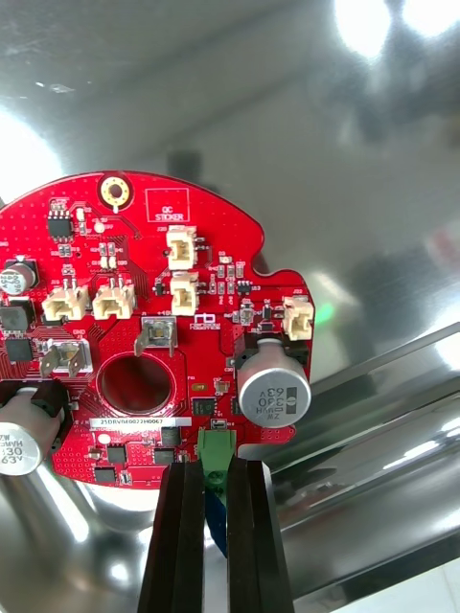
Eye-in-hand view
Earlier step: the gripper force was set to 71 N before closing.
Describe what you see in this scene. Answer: Two dark gripper fingers reach in from the bottom of the view and meet a green part at the lower edge of a red board covered in electronic components. The board has a round hole through it, several cream-white sockets and large silver cylinders. Behind it are shiny, reflective metal surfaces with bright glare.
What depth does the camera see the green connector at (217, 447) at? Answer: The camera is 102 millimetres from the green connector at (217, 447).
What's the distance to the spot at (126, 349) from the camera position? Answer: 100 millimetres.
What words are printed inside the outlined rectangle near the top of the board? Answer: QC STICKER
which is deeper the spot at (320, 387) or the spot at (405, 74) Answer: The spot at (320, 387) is the more distant one.
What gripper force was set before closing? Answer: The gripper force was set to 71 N.
